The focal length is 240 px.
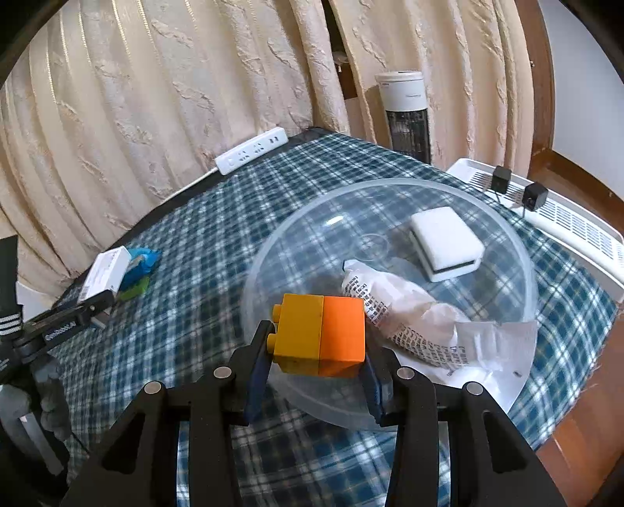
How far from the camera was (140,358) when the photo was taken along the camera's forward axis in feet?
0.690

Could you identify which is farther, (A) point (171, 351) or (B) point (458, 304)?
(A) point (171, 351)

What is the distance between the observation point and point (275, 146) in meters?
0.537

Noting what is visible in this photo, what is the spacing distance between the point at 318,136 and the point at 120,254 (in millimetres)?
476

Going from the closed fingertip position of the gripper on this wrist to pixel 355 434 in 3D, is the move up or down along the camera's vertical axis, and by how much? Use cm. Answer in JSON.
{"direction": "down", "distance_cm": 6.7}

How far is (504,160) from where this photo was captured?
0.714 metres

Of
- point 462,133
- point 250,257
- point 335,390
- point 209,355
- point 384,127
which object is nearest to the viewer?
point 335,390

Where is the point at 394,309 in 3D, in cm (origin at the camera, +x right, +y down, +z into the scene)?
(5.0, 2.8, 14.0)

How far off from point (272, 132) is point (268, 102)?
3.10 inches

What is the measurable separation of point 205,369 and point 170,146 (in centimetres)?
52.6

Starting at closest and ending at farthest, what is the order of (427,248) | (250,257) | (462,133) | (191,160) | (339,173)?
(427,248) < (250,257) < (339,173) < (191,160) < (462,133)

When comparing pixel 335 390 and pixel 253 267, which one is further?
pixel 253 267

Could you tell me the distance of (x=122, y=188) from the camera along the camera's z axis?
17.72 inches

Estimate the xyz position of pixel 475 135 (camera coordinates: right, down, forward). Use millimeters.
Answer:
(594, -468, 630)

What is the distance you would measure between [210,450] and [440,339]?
11.7cm

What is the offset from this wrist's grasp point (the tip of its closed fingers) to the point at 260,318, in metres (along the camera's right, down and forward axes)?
(-0.041, 0.005, 0.047)

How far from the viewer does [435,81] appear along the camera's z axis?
0.511 metres

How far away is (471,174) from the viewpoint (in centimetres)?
45.9

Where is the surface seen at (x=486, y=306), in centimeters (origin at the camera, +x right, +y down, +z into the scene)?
(13.1, 3.2, 14.5)

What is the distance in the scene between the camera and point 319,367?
0.311 feet

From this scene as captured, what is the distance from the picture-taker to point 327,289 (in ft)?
0.671

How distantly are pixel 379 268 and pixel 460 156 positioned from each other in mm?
810

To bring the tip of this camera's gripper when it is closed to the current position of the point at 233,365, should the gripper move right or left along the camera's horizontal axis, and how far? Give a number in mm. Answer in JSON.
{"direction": "left", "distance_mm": 31}

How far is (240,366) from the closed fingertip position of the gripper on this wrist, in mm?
57

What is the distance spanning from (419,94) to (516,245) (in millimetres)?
497

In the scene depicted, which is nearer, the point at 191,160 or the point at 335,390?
the point at 335,390

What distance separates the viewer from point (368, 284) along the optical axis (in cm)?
15.1
